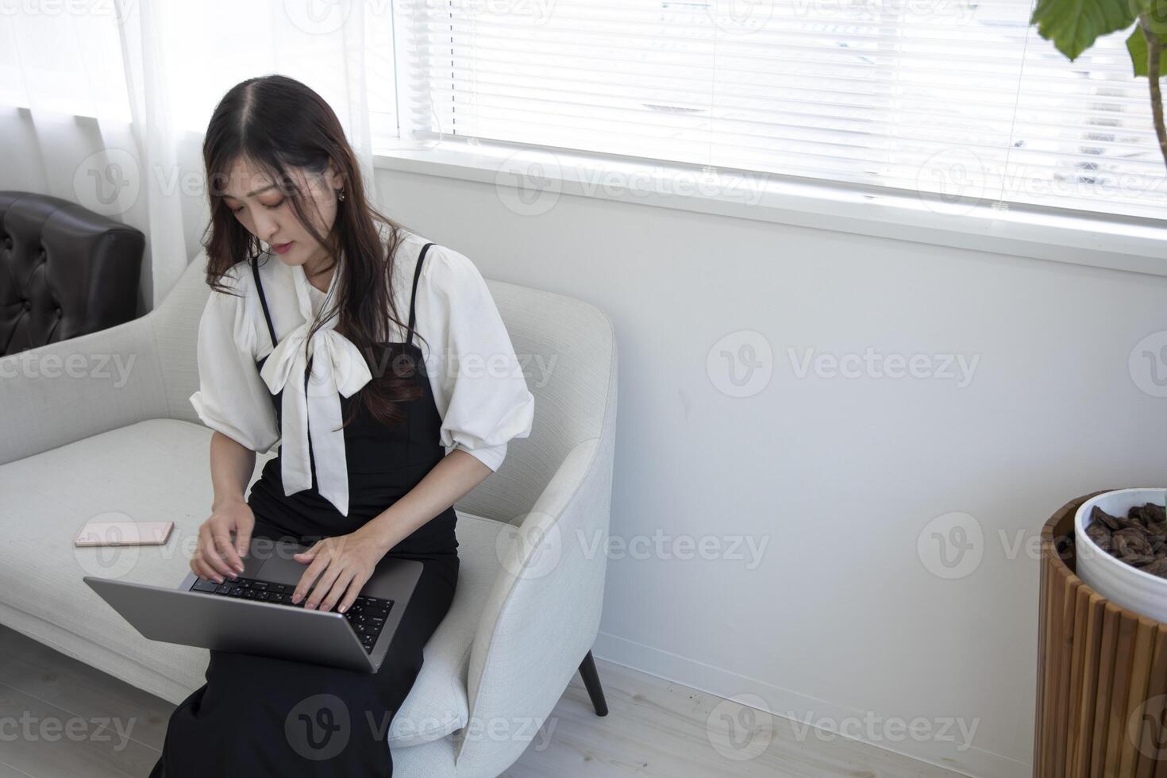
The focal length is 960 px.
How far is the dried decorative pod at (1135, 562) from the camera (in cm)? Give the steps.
Edges: (1119, 560), (1156, 560)
Real size parallel to the image plane ≈ 4.7 cm
Size in the image = 1156 - 1119 = 37 px
Depth = focal length * real size / size in the image = 960 * 4.7 / 37 = 121.9 cm
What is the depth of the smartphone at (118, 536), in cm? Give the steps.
Edges: (77, 534), (171, 533)
Real size parallel to the image plane ≈ 16.6 cm
Size in the image = sqrt((171 - 77)^2 + (534 - 533)^2) = 94 px
Depth = focal length * real size / size in the image = 960 * 16.6 / 94 = 169.5 cm
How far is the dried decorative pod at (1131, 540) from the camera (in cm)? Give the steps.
Edges: (1112, 543), (1152, 543)
Real size parallel to the image plane ≈ 5.1 cm
Size in the image = 1152 - 1112 = 40 px
Depth = focal length * real size / size in the image = 960 * 5.1 / 40 = 122.4 cm
